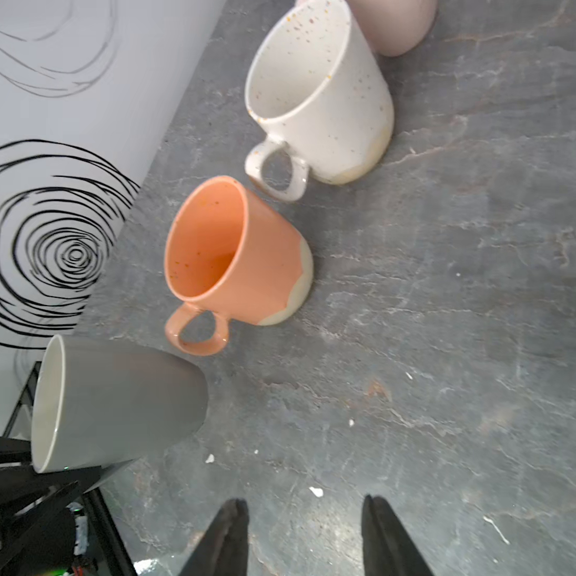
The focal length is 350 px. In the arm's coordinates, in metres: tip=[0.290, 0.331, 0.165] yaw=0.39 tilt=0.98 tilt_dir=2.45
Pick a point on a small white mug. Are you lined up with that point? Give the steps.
Small white mug: pixel (331, 119)
Going straight down, the gripper lands at: (445, 479)
Gap right in the picture: about -0.025 m
Gap up in the picture: about 0.212 m
Picture right, in the arm's axes = (cos(yaw), sin(yaw)) = (cos(0.39), sin(0.39)) = (0.925, 0.380)
Picture up, in the arm's axes = (-sin(yaw), cos(yaw)) = (-0.380, 0.925)
Move = gap right * picture right + gap up * picture up = -0.025 * (0.925, 0.380) + 0.212 * (-0.380, 0.925) = (-0.104, 0.187) m
Goal = tip + move = (0.290, 0.331) + (-0.104, 0.187) = (0.186, 0.518) m
Length of the move = sqrt((-0.104)^2 + 0.187^2) = 0.214 m
Lined up (within 0.02 m)? 0.214 >= 0.02, so no
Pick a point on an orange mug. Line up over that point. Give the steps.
Orange mug: pixel (250, 279)
Going straight down, the gripper lands at: (445, 479)
Gap right in the picture: about -0.093 m
Gap up in the picture: about 0.119 m
Picture right, in the arm's axes = (cos(yaw), sin(yaw)) = (cos(0.39), sin(0.39)) = (0.925, 0.380)
Picture up, in the arm's axes = (-sin(yaw), cos(yaw)) = (-0.380, 0.925)
Move = gap right * picture right + gap up * picture up = -0.093 * (0.925, 0.380) + 0.119 * (-0.380, 0.925) = (-0.131, 0.075) m
Goal = tip + move = (0.290, 0.331) + (-0.131, 0.075) = (0.159, 0.406) m
Length of the move = sqrt((-0.131)^2 + 0.075^2) = 0.151 m
Already lined up (within 0.02 m)? 0.151 >= 0.02, so no
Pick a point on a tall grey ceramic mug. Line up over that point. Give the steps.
Tall grey ceramic mug: pixel (120, 397)
Going straight down, the gripper lands at: (445, 479)
Gap right in the picture: about -0.170 m
Gap up in the picture: about 0.047 m
Picture right, in the arm's axes = (cos(yaw), sin(yaw)) = (cos(0.39), sin(0.39)) = (0.925, 0.380)
Picture up, in the arm's axes = (-sin(yaw), cos(yaw)) = (-0.380, 0.925)
Move = gap right * picture right + gap up * picture up = -0.170 * (0.925, 0.380) + 0.047 * (-0.380, 0.925) = (-0.175, -0.021) m
Goal = tip + move = (0.290, 0.331) + (-0.175, -0.021) = (0.115, 0.310) m
Length of the move = sqrt((-0.175)^2 + (-0.021)^2) = 0.176 m
Already lined up (within 0.02 m)? 0.176 >= 0.02, so no
